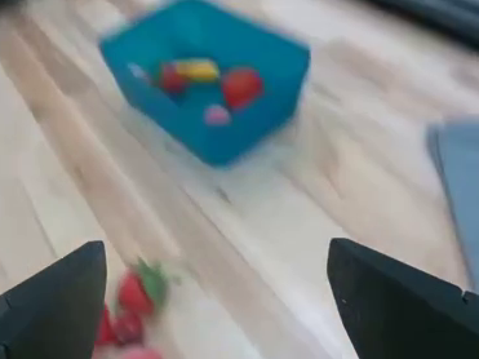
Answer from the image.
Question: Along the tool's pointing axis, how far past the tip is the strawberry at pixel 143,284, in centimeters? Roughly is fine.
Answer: 16 cm

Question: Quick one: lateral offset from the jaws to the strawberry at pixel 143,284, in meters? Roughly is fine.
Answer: 0.03 m to the left

